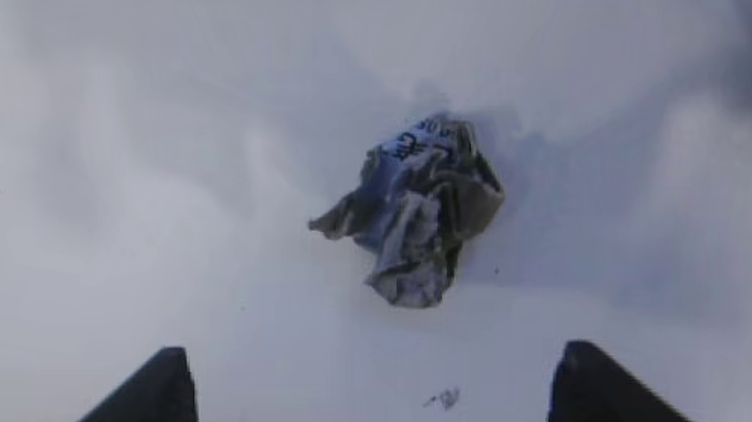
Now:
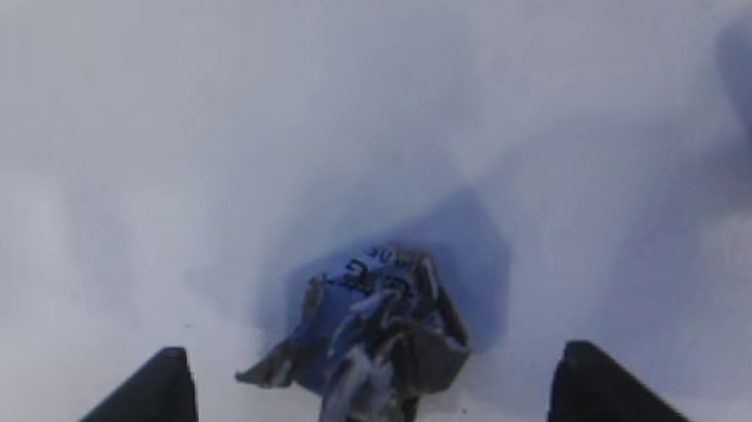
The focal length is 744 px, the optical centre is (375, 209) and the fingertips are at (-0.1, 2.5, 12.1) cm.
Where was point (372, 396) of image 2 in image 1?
[424, 224]
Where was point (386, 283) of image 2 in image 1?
[434, 147]
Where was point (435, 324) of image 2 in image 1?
[474, 176]
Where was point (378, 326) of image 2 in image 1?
[427, 177]
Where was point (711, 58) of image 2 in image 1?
out of view
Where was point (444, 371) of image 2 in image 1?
[482, 214]
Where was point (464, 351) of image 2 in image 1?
[499, 196]
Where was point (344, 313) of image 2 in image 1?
[397, 171]
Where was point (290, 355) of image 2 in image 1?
[353, 208]
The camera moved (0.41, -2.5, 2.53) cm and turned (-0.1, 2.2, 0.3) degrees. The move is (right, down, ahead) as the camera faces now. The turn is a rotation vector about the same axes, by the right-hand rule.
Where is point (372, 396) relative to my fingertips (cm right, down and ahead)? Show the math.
Match in image 1: (424, 224)
Lens distortion: small
With the camera's turn undone = (424, 224) rotated by (0.1, -2.2, -0.3) degrees = (395, 222)
Parallax in y = 222 - 396 = -174 px
Pixels from centre = 222 - 209 = 13 px
Depth = (focal length * move down - pixels from centre * move ahead) / parallax = (744 * (-2.5) - 13 * 2.53) / (-174) = (-1860 - 32.89) / (-174) = -1892.89 / (-174) = 10.9 cm
Right of the camera = (x - centre x) * depth / focal length = (372 - 375) * 10.9 / 744 = 0.0 cm
Down from the camera = (y - centre y) * depth / focal length = (396 - 209) * 10.9 / 744 = 2.7 cm
From the fingertips = (right, down, depth) - fingertips = (0.0, 2.7, 10.9) - (-0.1, 2.5, 12.1) = (0.1, 0.2, -1.2) cm
Is that point where the fingertips would close? yes
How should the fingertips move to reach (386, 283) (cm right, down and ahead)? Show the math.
Match in image 1: (434, 147)
Lens distortion: small
With the camera's turn undone = (434, 147) rotated by (0.1, -2.2, -0.3) degrees = (405, 146)
Parallax in y = 146 - 283 = -137 px
Pixels from centre = 146 - 209 = -63 px
Depth = (focal length * move down - pixels from centre * move ahead) / parallax = (744 * (-2.5) - (-63) * 2.53) / (-137) = (-1860 - (-159.39)) / (-137) = -1700.61 / (-137) = 12.4 cm
Right of the camera = (x - centre x) * depth / focal length = (386 - 375) * 12.4 / 744 = 0.2 cm
Down from the camera = (y - centre y) * depth / focal length = (283 - 209) * 12.4 / 744 = 1.2 cm
From the fingertips = (right, down, depth) - fingertips = (0.2, 1.2, 12.4) - (-0.1, 2.5, 12.1) = (0.3, -1.3, 0.3) cm
Is that point where the fingertips would close? maybe
